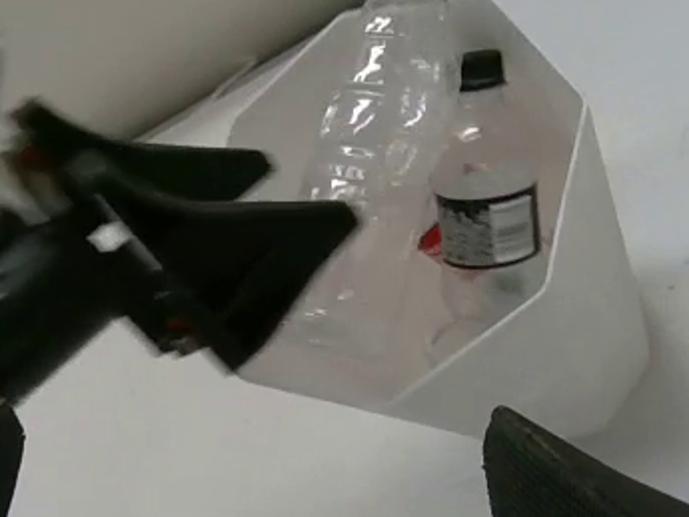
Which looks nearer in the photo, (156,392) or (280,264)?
(280,264)

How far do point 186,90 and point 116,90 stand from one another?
8.2 centimetres

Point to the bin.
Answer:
(552, 346)

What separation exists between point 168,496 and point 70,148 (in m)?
0.507

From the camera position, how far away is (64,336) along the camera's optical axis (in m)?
0.306

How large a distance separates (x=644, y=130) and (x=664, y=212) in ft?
0.240

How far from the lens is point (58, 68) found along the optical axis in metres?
0.868

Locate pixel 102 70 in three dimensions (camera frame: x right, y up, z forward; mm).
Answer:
(-274, 211, 888)

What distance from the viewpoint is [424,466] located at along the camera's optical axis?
0.628m

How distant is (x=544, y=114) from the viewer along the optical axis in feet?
1.381

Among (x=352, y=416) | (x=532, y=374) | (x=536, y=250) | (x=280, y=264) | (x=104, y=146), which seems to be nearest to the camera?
(x=280, y=264)

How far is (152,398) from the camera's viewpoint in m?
0.802

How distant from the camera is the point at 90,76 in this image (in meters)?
0.896

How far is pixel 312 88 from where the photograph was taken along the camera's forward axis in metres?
0.427

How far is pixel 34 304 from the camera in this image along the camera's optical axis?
0.973ft

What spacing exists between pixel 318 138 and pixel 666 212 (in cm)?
31.6

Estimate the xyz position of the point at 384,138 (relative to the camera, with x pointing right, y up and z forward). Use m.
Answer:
(0.019, 0.060, 0.407)

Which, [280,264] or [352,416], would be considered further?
[352,416]
